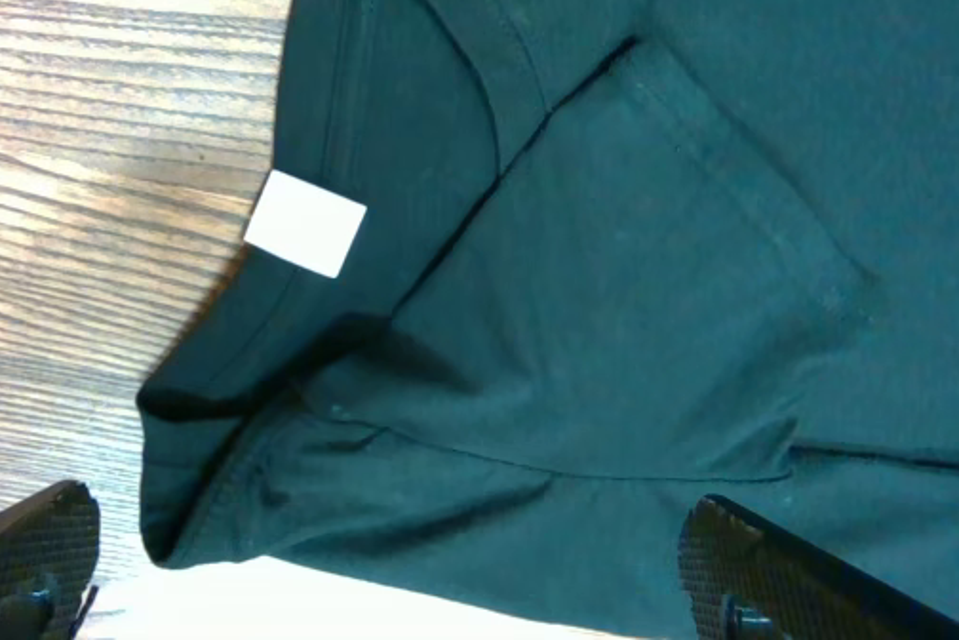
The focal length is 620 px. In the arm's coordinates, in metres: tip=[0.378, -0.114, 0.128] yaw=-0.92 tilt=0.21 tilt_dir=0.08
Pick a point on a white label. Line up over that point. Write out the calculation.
White label: pixel (305, 220)
Spot straight below the gripper: (349, 290)
Offset right in the picture ≈ -0.015 m
Offset up in the picture ≈ 0.027 m
Picture right, in the arm's axes = (cos(yaw), sin(yaw)) = (cos(-0.92), sin(-0.92)) = (0.606, -0.796)
Picture up, in the arm's axes = (-sin(yaw), cos(yaw)) = (0.796, 0.606)
Move = offset right × picture right + offset up × picture up = -0.015 × (0.606, -0.796) + 0.027 × (0.796, 0.606) = (0.012, 0.028) m
New position = tip + move = (0.378, -0.114) + (0.012, 0.028) = (0.390, -0.086) m
Length of the move = √(0.012² + 0.028²) = 0.030 m
Lined up before the move (within 0.02 m)? 0.030 ≥ 0.02, so no
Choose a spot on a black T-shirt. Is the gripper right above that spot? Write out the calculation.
Black T-shirt: pixel (655, 313)
Spot straight below the gripper: (349, 290)
Offset right in the picture ≈ 0.116 m
Offset up in the picture ≈ -0.010 m
Picture right, in the arm's axes = (cos(yaw), sin(yaw)) = (cos(-0.92), sin(-0.92)) = (0.606, -0.796)
Picture up, in the arm's axes = (-sin(yaw), cos(yaw)) = (0.796, 0.606)
Move = offset right × picture right + offset up × picture up = 0.116 × (0.606, -0.796) + (-0.010) × (0.796, 0.606) = (0.062, -0.098) m
New position = tip + move = (0.378, -0.114) + (0.062, -0.098) = (0.440, -0.212) m
Length of the move = √(0.062² + (-0.098)²) = 0.116 m
Lined up (within 0.02 m)? 0.116 ≥ 0.02, so no
